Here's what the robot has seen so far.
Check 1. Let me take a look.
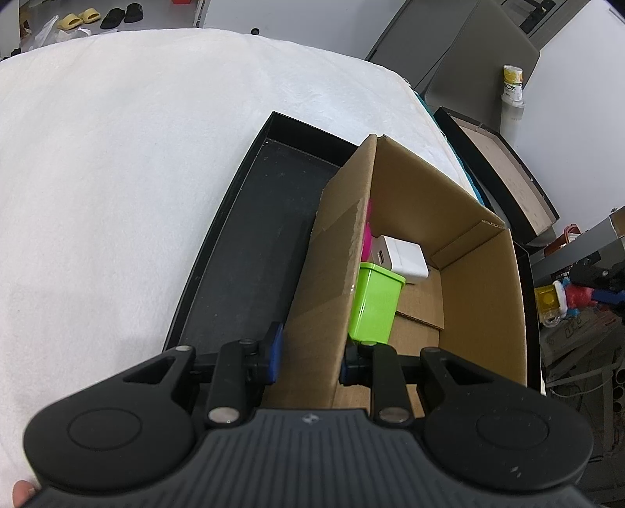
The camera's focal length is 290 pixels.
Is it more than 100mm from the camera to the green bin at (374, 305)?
yes
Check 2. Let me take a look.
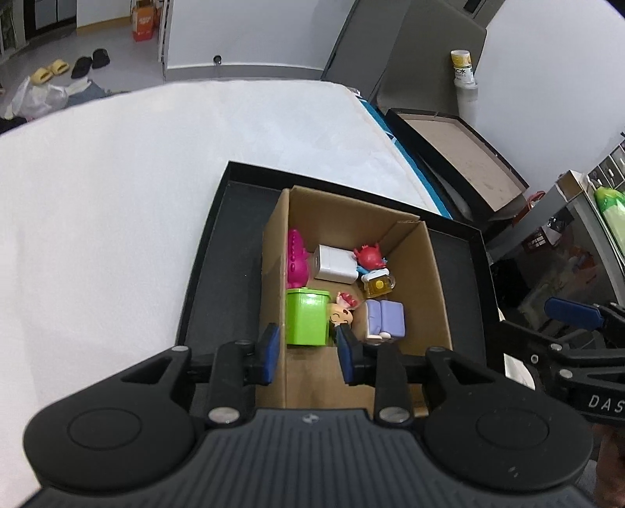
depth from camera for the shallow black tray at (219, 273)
It's 300mm away.
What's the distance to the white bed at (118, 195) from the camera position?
305mm.
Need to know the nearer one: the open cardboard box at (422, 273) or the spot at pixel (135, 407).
Pretty sure it's the spot at pixel (135, 407).
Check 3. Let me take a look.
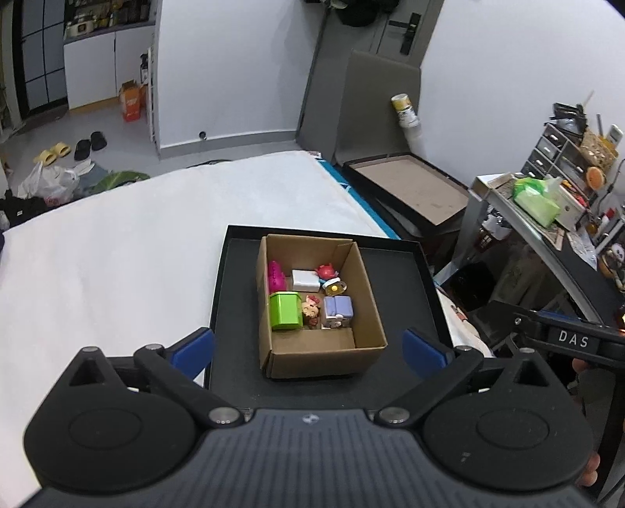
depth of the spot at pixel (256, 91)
It's about 1472mm away.
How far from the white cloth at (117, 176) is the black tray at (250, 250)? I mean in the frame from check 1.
136mm
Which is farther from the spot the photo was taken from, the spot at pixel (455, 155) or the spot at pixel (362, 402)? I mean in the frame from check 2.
The spot at pixel (455, 155) lies farther out.
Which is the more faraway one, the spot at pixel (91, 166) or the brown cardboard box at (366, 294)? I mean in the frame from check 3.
Probably the spot at pixel (91, 166).
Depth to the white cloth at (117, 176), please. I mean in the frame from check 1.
It's roughly 202mm from the lens.
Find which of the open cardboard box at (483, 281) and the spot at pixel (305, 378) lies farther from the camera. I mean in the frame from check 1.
I think the open cardboard box at (483, 281).
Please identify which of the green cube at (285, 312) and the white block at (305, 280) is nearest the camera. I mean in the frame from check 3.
The green cube, I think.
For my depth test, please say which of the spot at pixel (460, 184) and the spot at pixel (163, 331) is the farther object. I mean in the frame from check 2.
Looks like the spot at pixel (460, 184).
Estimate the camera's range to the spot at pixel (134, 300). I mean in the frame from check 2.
The depth is 258mm.
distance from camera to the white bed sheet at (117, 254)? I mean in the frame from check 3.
Depth: 479mm.
